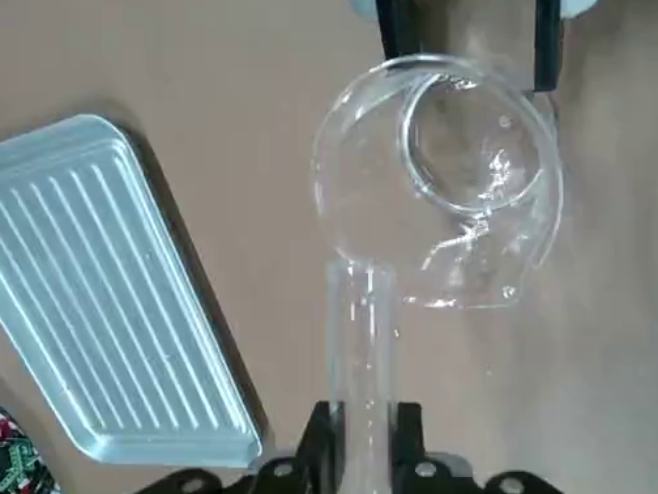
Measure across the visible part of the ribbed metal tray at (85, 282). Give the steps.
True size ≈ 25.7 cm
Edge pixels: (20, 136), (169, 463)
Apparent size = sqrt((169 - 20)^2 + (463 - 136)^2) = 359 px
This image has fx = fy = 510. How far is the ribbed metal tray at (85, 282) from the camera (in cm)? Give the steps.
Distance from the camera = focal length * true size / apparent size = 510 * 25.7 / 359 = 36.5 cm
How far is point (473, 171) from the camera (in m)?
0.239
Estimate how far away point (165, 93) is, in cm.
27.4
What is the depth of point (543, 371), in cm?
27.5
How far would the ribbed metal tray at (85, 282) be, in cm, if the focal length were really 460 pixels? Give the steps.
Distance from the camera = focal length * true size / apparent size = 460 * 25.7 / 359 = 32.9 cm
